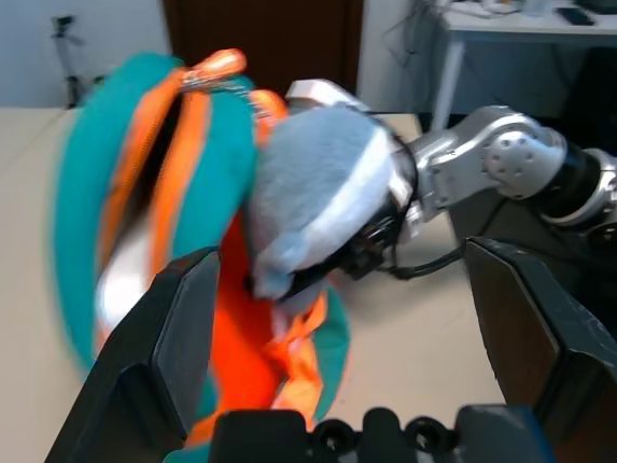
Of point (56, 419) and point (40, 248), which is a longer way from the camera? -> point (40, 248)
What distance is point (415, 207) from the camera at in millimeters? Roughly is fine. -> 314 mm
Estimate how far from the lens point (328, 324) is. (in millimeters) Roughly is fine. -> 309 mm
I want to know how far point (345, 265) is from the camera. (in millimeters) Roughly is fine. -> 307 mm
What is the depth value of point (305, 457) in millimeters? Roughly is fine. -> 65 mm
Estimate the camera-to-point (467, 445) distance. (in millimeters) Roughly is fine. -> 65 mm
